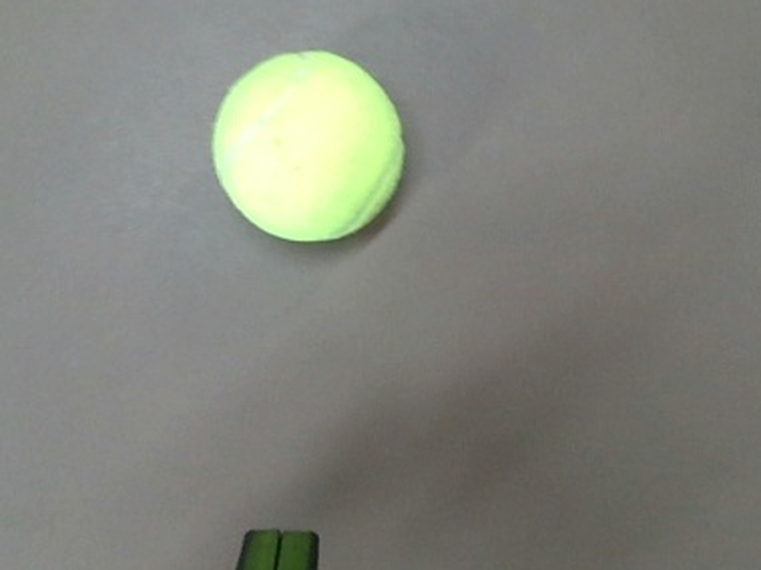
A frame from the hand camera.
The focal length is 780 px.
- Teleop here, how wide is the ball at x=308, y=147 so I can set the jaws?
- 6.7 centimeters
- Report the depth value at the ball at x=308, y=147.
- 25.7 centimeters
